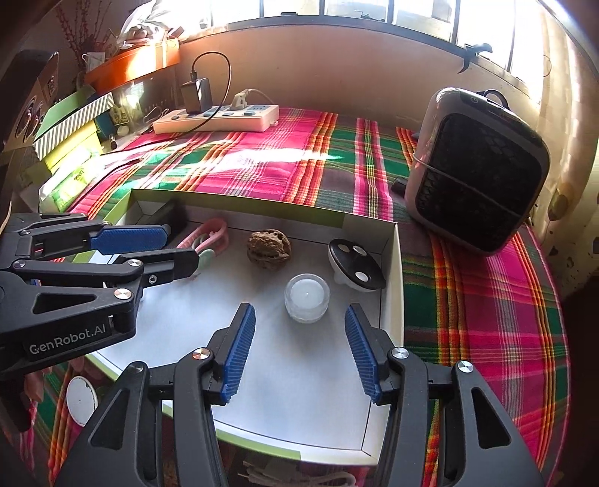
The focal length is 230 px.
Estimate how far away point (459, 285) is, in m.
0.156
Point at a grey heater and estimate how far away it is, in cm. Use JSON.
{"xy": [479, 172], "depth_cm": 12.5}
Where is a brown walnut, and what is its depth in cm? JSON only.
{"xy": [268, 248], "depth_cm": 14.5}
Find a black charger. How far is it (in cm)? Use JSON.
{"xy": [197, 96], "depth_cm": 31.3}
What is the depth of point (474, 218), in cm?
14.8
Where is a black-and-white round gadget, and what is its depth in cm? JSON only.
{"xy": [356, 264], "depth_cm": 14.2}
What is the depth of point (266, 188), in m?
0.226
